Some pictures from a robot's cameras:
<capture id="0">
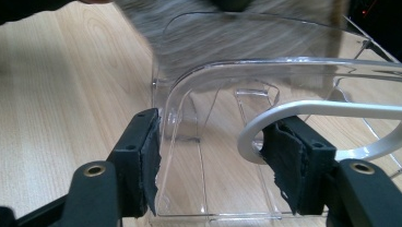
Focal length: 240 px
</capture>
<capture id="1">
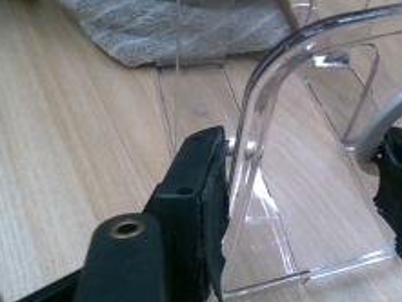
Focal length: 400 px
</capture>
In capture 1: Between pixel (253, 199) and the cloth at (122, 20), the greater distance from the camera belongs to the cloth at (122, 20).
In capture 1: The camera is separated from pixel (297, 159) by 230 millimeters.
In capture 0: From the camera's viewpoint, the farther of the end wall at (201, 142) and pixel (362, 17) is pixel (362, 17).
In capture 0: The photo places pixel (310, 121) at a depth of 289 millimeters.
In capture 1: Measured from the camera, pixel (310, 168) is 227 millimeters away.
